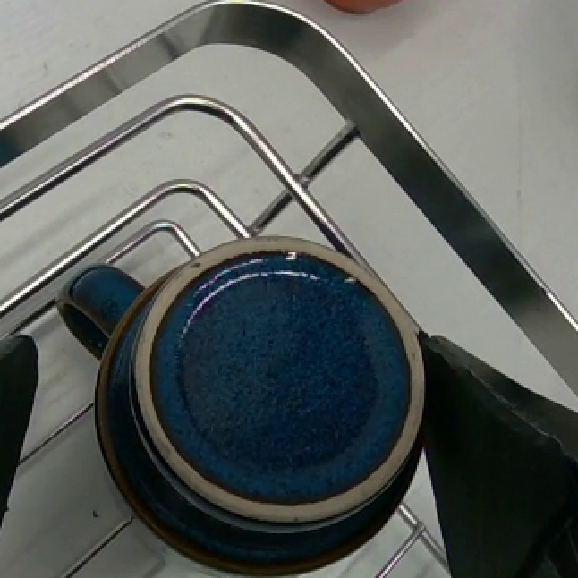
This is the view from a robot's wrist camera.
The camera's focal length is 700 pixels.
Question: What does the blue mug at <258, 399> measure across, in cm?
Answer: 5.7 centimeters

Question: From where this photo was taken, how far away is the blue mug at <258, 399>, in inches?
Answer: 4.4 inches

